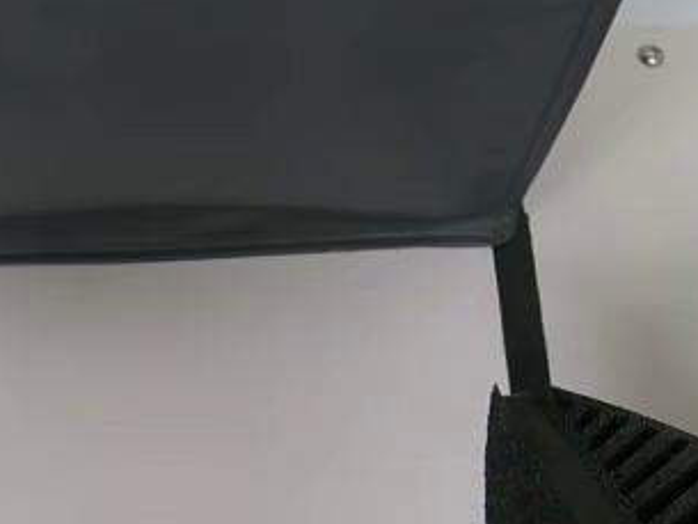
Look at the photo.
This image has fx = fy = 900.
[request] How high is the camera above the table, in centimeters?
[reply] 37.5 centimeters
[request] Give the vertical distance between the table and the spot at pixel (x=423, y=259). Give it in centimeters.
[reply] 0.0 centimeters
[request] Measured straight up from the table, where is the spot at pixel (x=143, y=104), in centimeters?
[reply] 11.7 centimeters
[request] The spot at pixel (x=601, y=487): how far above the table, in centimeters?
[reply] 28.5 centimeters
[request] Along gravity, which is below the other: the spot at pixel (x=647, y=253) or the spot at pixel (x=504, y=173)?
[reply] the spot at pixel (x=647, y=253)
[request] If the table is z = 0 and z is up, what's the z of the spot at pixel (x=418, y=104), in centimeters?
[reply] 10.6 centimeters
